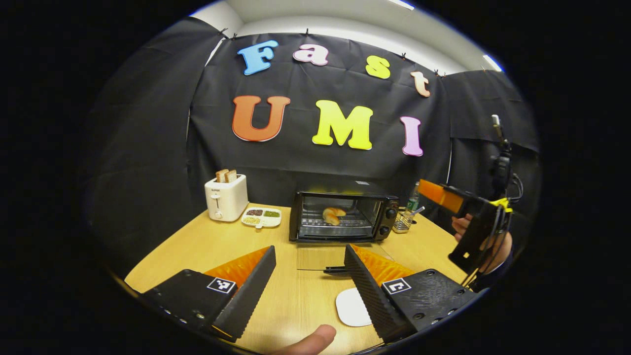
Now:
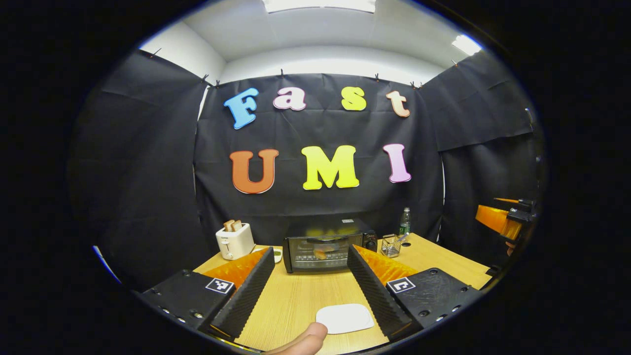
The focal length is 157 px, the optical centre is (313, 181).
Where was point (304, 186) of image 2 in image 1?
[314, 140]
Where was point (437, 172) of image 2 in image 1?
[445, 156]
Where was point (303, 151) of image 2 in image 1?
[318, 103]
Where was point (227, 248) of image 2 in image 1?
[216, 204]
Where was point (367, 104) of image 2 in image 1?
[390, 74]
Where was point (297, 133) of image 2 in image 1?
[314, 86]
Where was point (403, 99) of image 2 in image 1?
[426, 81]
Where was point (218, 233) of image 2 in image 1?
[207, 185]
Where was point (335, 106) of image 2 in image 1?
[359, 69]
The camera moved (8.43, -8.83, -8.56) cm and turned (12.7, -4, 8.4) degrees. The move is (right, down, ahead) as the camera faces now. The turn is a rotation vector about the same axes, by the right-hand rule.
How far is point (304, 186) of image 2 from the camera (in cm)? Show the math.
Match in image 1: (314, 140)
Lens distortion: too large to triangulate
Estimated depth ~ 88.1 cm
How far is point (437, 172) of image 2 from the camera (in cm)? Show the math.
Match in image 1: (445, 156)
Lens distortion: too large to triangulate
Estimated depth ~ 85.9 cm
